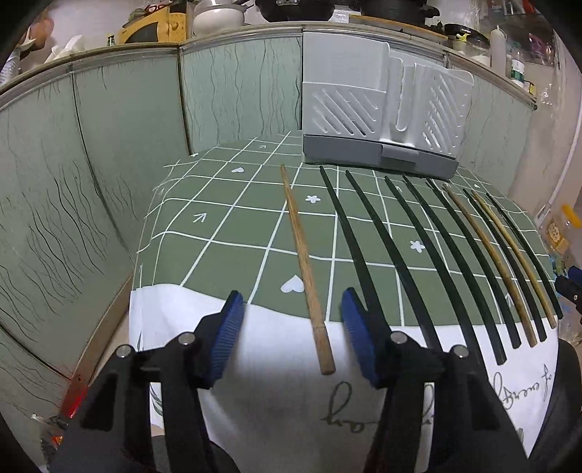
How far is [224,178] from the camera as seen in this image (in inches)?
9.84

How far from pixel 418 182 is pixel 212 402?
318 mm

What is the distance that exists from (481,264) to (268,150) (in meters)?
0.319

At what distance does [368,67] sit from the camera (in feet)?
0.657

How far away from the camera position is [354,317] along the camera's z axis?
0.102m

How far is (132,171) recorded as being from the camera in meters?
0.530

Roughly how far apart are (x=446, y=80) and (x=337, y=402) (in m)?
0.349

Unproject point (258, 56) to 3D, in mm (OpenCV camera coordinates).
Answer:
(-102, -584, 518)

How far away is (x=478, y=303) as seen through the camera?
0.122 m

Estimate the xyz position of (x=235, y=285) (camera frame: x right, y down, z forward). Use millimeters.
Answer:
(-36, 28, 142)

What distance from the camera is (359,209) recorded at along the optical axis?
20.5cm

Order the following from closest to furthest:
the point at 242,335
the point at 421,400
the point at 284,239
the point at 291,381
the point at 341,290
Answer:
the point at 421,400
the point at 291,381
the point at 242,335
the point at 341,290
the point at 284,239

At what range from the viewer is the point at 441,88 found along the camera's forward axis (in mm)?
187

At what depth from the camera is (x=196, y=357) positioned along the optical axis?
71 mm

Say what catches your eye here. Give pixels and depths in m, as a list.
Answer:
- white cloth (276, 349): 0.108 m
- green checked tablecloth (218, 233): 0.179 m

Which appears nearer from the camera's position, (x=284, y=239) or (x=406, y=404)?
(x=406, y=404)

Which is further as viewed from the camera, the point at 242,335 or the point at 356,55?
the point at 356,55

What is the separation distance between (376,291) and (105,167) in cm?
66.3
